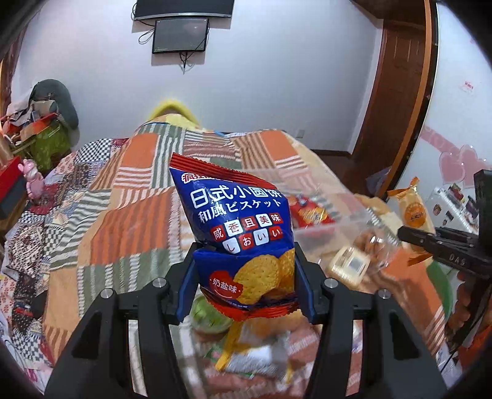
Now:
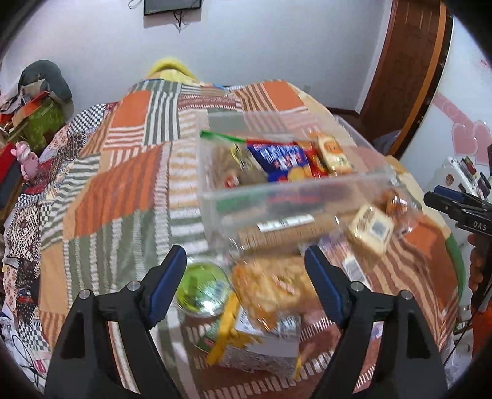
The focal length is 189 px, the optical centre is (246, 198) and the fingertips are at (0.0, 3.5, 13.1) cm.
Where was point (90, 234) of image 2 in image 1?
[107, 263]
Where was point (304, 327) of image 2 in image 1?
[292, 343]
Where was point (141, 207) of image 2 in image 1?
[157, 246]
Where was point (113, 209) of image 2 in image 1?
[129, 245]
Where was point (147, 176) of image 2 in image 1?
[160, 219]
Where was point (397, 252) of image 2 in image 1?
[375, 282]
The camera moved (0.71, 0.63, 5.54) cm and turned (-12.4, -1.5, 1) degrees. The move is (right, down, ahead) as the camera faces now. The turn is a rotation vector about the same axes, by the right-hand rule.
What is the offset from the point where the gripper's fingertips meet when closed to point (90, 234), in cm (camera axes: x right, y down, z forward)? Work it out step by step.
Same point in image 1: (107, 263)
Lens distortion: too large to triangulate
Estimated depth ≈ 21.2 cm
Right of the camera ≈ -23.8 cm
Down from the camera ≈ 5.5 cm
From the fingertips = (right, down, depth) - fingertips = (-23.8, 5.5, 21.2) - (0.0, 3.5, 13.1) = (-23.8, 2.0, 8.1) cm
Between the fingers? no
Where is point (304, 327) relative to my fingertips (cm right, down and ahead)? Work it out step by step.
Same point in image 1: (292, 343)
Lens distortion: too large to triangulate
Estimated depth ≈ 13.9 cm
Right of the camera ≈ 5.4 cm
Down from the camera ≈ 12.1 cm
From the fingertips = (right, down, depth) - fingertips = (5.4, 12.1, 13.9) - (0.0, 3.5, 13.1) = (5.4, 8.6, 0.8) cm
Between the fingers? no
